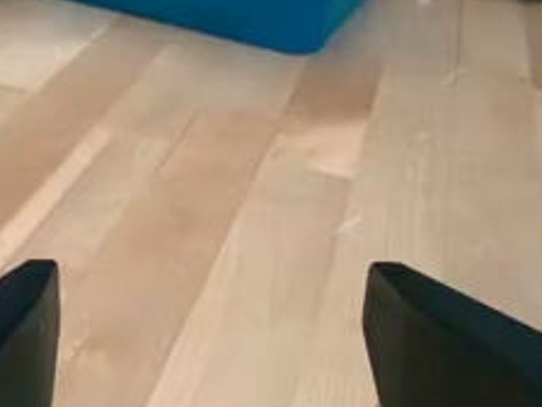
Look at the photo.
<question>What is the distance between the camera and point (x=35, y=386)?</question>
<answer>8.8 centimetres</answer>
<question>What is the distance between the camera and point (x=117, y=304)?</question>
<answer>31.2 centimetres</answer>
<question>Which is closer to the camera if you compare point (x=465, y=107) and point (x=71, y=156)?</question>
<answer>Point (x=71, y=156)</answer>
